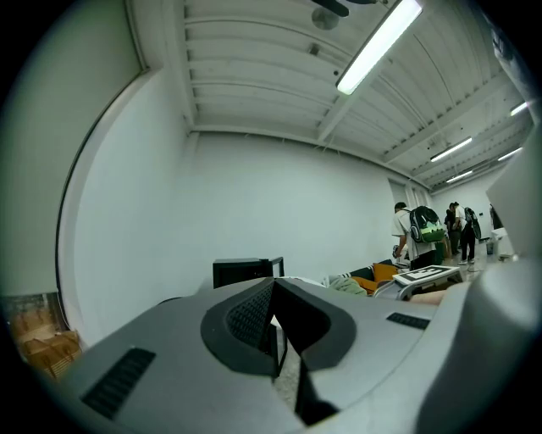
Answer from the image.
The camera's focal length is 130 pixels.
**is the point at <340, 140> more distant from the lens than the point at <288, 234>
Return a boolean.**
True

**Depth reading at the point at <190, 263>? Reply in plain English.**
I'd say 119 cm.

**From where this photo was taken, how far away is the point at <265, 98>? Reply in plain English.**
127 cm from the camera.

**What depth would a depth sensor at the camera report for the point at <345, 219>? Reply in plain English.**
It's 179 cm away.

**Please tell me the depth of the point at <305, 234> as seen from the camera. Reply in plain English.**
The point at <305, 234> sits about 157 cm away.

